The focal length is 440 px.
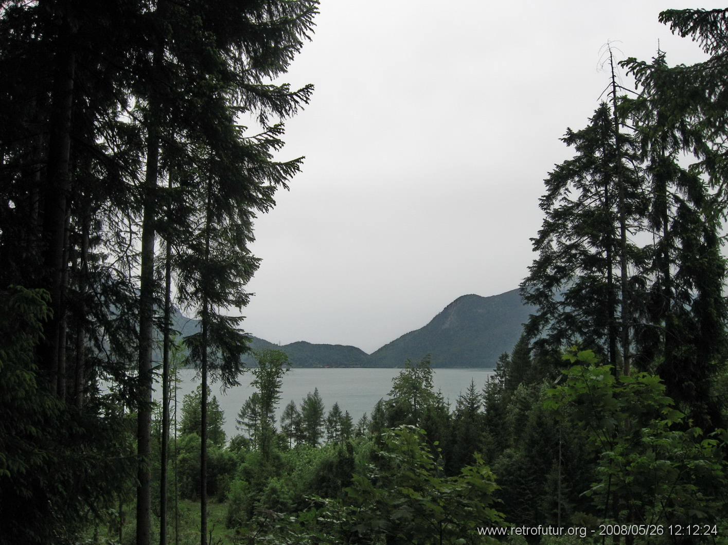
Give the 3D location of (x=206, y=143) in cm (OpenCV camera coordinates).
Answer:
(-178, -145, 497)

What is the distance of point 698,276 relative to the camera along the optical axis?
33.8 ft

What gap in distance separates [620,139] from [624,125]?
468 centimetres

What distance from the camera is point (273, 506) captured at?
17.8 meters

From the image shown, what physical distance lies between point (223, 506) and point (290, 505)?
11093mm

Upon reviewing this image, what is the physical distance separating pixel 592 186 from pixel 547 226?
1406 mm

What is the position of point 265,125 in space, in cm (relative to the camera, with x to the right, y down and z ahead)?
(-163, -245, 733)

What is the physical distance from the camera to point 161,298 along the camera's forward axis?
551 cm

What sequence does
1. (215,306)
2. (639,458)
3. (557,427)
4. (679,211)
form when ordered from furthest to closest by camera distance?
(557,427) → (679,211) → (215,306) → (639,458)

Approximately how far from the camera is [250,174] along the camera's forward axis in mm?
6227

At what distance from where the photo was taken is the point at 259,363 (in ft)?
95.8

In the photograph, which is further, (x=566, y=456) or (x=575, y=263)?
(x=566, y=456)

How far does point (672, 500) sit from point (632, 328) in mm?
8198

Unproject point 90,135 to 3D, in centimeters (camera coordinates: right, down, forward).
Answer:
(-317, -159, 511)

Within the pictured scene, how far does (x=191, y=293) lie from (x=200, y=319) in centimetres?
121

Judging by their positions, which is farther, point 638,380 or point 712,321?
point 712,321

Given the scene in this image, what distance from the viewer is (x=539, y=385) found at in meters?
29.5

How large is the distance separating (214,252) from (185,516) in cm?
1548

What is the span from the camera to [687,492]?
2830 millimetres

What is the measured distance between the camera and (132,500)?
4594mm

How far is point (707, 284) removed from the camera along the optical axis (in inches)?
412

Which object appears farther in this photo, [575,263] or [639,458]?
[575,263]

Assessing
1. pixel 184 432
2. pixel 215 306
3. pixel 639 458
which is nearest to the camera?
pixel 639 458
